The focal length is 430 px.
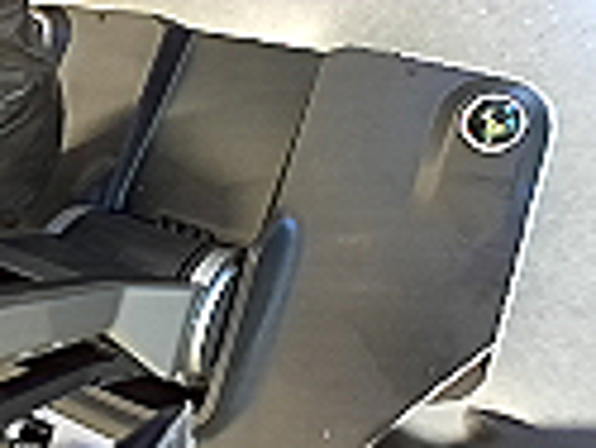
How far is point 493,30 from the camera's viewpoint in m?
0.674

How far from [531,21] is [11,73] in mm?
693

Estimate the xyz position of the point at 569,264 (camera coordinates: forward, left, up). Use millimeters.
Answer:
(635, -384, -58)

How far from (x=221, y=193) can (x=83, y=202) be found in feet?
0.517

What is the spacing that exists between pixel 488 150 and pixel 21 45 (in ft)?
1.260

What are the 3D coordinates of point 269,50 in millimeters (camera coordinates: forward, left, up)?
(516, 35, 210)

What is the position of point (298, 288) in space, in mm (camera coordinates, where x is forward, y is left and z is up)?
(409, 0, -61)

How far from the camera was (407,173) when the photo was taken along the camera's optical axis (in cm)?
41.6

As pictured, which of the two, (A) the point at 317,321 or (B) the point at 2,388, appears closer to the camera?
(B) the point at 2,388

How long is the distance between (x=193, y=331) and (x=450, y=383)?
0.229 metres

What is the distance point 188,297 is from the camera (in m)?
0.330

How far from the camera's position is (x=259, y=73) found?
508mm

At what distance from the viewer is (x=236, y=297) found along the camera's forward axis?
0.376 m

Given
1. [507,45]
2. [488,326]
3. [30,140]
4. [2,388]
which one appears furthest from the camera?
[507,45]

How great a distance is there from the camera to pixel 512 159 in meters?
0.396

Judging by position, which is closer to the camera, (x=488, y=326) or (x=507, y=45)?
(x=488, y=326)

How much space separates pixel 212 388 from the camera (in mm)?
380

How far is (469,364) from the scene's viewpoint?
0.377 metres

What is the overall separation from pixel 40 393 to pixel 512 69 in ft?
2.334

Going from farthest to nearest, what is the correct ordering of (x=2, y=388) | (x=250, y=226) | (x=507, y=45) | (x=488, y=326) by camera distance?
(x=507, y=45)
(x=250, y=226)
(x=488, y=326)
(x=2, y=388)

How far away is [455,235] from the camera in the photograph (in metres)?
0.400

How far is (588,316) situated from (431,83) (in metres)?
0.434

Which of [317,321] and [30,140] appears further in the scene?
[317,321]
